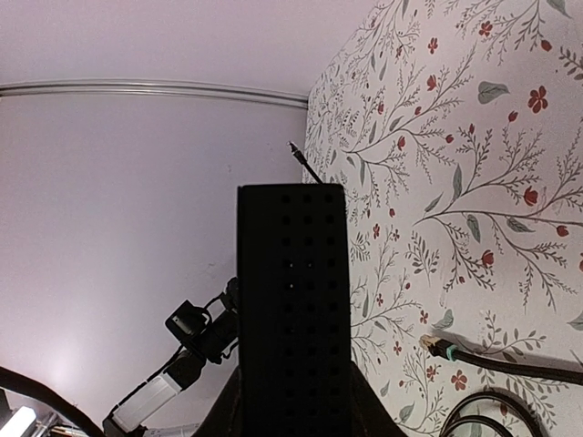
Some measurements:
distance from camera to the point at x=455, y=203? Use centimetres.
=> 22.2 cm
distance from camera to the point at x=476, y=403? Use centimetres.
=> 16.3 cm
distance from camera to the point at x=361, y=290? Use centimetres.
=> 37.6 cm
distance from camera to the point at x=461, y=317? Use centimetres.
=> 19.9 cm
distance from camera to the point at x=115, y=96? Use centimetres.
=> 68.4 cm
distance from camera to the point at x=141, y=193? Use centimetres.
=> 71.1 cm
Could you estimate how far the point at x=116, y=83 is from the camera? Use centimetres.
=> 66.8 cm
